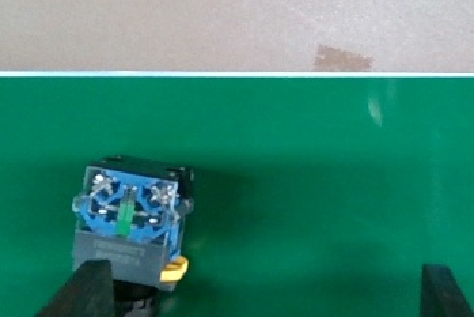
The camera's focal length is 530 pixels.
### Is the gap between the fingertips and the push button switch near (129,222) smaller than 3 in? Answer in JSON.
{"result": true}

